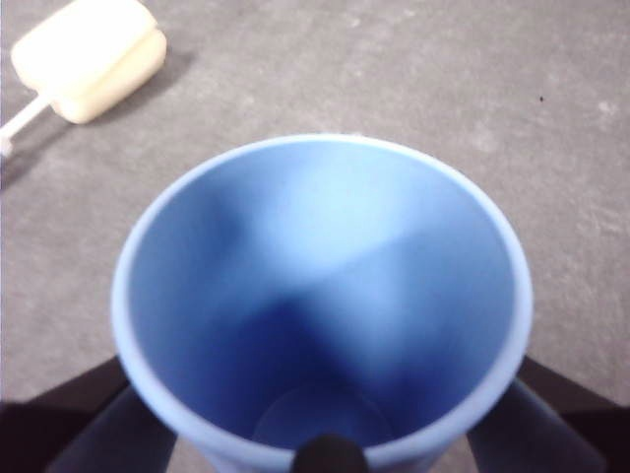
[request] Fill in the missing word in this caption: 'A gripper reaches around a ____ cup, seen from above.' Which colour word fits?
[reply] Blue
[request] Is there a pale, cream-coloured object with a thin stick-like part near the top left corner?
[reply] Yes, there is.
[request] Checking: how far is point (373, 161) from my camera right now? No need to be exact. Reply in plain English.
[reply] Depth: 4 inches.
[request] How far is point (267, 247) from me, looking through this camera? No need to be exact. Reply in plain English.
[reply] That's 5 inches.
[request] Tell which is farther away: point (281, 34) or the cup seen at (326, 296). Reply in plain English.
[reply] The more distant is point (281, 34).
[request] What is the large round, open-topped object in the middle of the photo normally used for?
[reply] It is normally used for holding drinks.
[request] Estimate how far point (434, 64) lies from the cup seen at (326, 296) in the physical scene. No need to be exact. Reply in plain English.
[reply] Looks like 9 inches.
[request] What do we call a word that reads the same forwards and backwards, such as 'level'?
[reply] A word that reads the same in both directions is called a palindrome.
